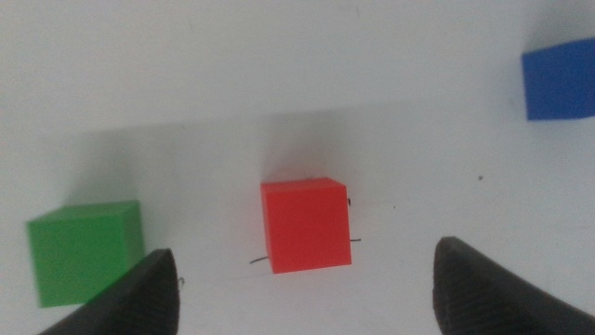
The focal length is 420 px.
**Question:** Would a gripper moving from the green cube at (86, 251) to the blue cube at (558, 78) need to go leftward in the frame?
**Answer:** no

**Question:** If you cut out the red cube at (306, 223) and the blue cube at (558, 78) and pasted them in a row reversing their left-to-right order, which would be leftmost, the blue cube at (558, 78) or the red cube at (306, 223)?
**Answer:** the blue cube

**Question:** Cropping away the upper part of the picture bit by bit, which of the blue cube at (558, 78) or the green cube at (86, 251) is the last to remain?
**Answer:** the green cube

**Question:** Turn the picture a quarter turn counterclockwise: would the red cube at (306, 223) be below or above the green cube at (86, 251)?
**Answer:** above

